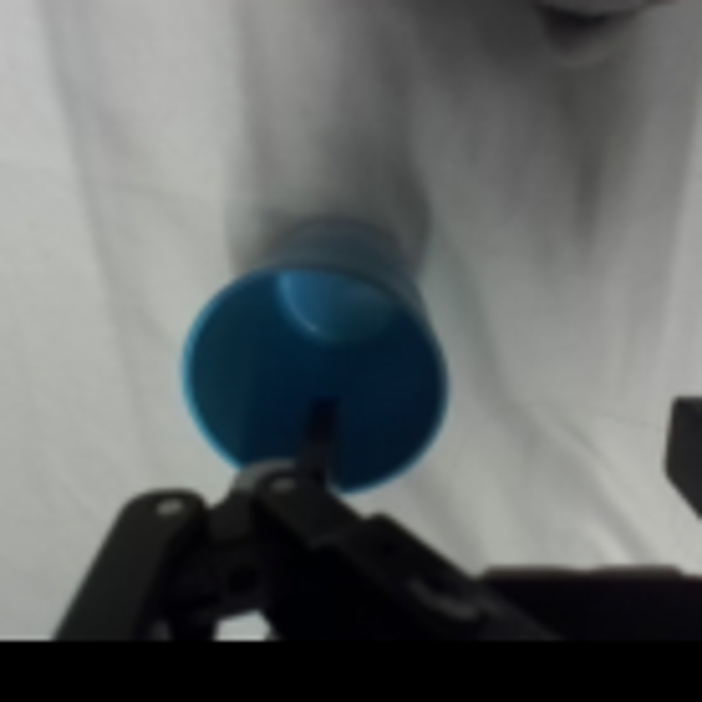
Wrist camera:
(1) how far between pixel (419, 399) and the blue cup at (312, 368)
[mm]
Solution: about 59 mm
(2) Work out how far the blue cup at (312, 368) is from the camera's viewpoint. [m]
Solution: about 0.247 m
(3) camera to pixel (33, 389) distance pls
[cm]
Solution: about 29.5 cm
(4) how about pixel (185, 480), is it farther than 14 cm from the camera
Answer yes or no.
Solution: yes
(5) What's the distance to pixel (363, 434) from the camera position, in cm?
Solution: about 21.5 cm
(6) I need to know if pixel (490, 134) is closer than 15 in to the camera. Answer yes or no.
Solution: yes
